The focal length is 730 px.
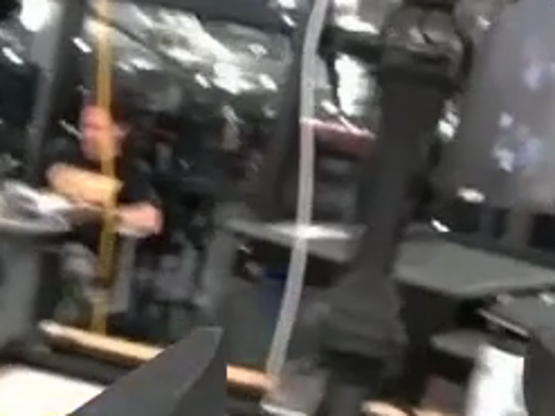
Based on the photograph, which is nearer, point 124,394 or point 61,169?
point 124,394

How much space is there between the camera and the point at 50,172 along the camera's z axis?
10.794 feet

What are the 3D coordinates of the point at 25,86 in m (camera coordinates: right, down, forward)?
(-1.226, -0.589, 3.612)

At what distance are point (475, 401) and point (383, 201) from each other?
0.700ft

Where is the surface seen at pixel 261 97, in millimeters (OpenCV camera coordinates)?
(-75, -540, 3622)

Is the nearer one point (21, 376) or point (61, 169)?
point (21, 376)

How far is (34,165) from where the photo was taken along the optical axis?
11.858 ft

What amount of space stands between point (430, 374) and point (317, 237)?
12.33 inches

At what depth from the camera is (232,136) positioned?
3.638m

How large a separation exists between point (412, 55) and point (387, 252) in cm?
19.8

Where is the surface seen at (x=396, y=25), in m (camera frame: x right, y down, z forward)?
(0.116, -0.177, 0.711)

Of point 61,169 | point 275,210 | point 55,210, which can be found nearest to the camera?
point 275,210

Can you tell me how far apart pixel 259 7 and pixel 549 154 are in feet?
8.163

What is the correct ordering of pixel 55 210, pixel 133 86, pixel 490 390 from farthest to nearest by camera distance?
pixel 133 86 → pixel 55 210 → pixel 490 390

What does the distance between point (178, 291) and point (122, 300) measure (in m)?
0.452

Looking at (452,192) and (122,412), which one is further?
(452,192)

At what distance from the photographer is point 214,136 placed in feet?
11.937

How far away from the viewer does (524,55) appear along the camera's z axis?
1.104 meters

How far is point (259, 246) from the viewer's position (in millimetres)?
1269

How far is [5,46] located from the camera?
359.5 cm

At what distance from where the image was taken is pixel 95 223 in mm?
2831

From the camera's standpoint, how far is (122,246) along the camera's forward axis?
3089 mm

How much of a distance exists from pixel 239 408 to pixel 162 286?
290.8 centimetres
